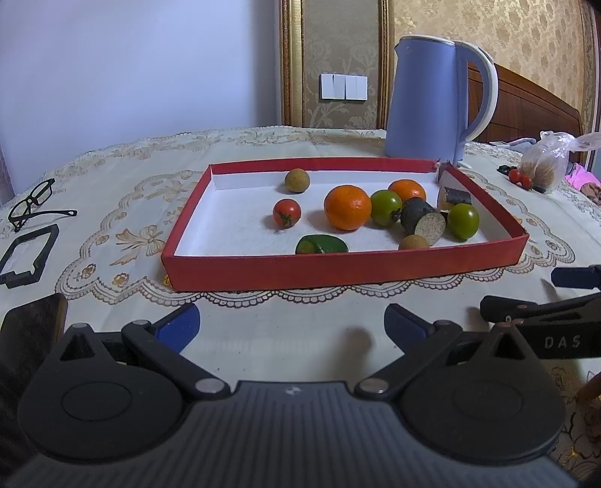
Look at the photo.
Prompt: Which is nearer to the camera, would you say: the point at (x=225, y=397) or the point at (x=519, y=192)?
Response: The point at (x=225, y=397)

Prompt: Give me the range from the camera to the point at (x=481, y=125). Use m.
Response: 0.348m

Prompt: Depth of the point at (x=275, y=151) minus depth of the point at (x=453, y=278)? Use m.
Response: 0.284m

Prompt: Compute the norm of the vector from the point at (x=497, y=341) to the point at (x=275, y=151). Use m.
Response: 0.469m

Prompt: Is it the point at (x=376, y=113) or the point at (x=497, y=341) that's closer to the camera?
Response: The point at (x=497, y=341)

Prompt: The point at (x=453, y=278) is how far from the point at (x=225, y=397)? Use m.
Response: 0.207m

